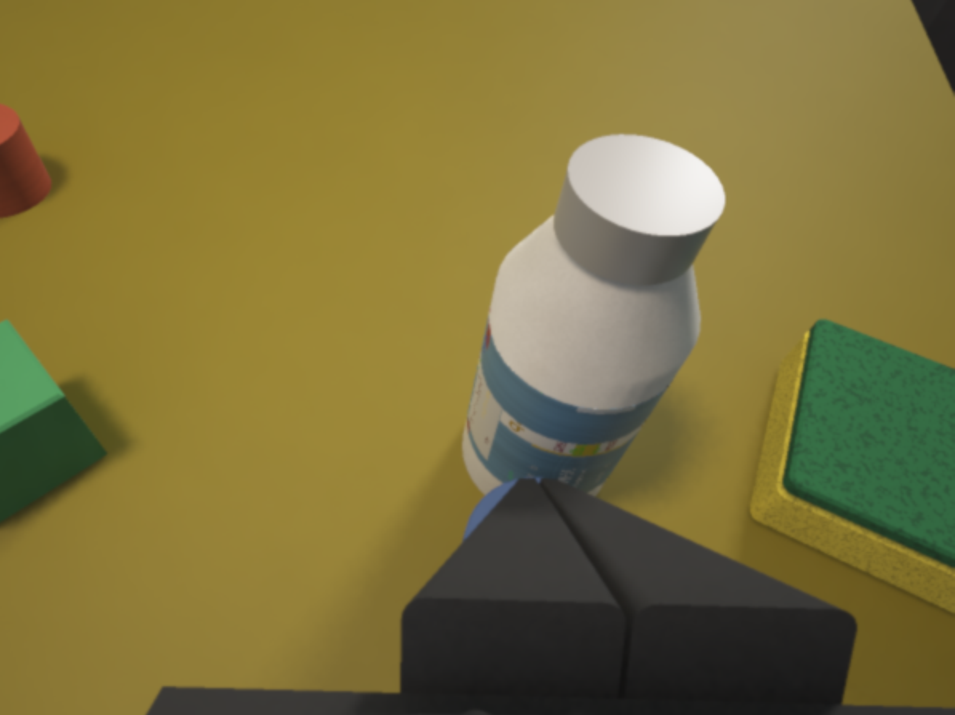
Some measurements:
gripper line-up move for the cube @ (2, 427): left by 132 mm / up by 10 mm
the bottle fingertip range: 44 mm
left/right shift for the spot at pixel (384, 658): left by 36 mm
